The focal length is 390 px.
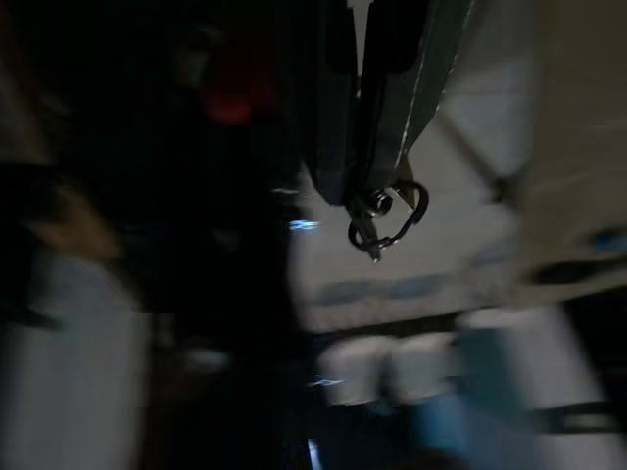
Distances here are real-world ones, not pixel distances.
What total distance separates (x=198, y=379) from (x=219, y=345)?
0.290 feet

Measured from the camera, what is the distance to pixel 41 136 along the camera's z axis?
0.862 m

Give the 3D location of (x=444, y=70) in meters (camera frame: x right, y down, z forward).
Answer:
(0.022, -0.029, 0.065)

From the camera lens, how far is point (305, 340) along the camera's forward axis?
96.4 cm

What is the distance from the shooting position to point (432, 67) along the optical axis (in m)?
0.064

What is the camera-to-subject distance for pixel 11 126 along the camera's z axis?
831mm

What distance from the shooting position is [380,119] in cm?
7.1

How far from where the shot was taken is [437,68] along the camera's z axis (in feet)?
0.211

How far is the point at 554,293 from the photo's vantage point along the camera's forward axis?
92.8 centimetres

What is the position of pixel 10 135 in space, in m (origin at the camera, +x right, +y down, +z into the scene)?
(-0.666, -0.231, 0.842)

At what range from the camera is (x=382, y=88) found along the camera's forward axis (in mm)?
66

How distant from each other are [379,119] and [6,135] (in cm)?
105.1

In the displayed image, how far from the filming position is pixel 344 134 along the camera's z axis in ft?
0.247

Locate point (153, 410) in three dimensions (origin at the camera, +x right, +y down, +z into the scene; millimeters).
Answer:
(-372, 397, 892)
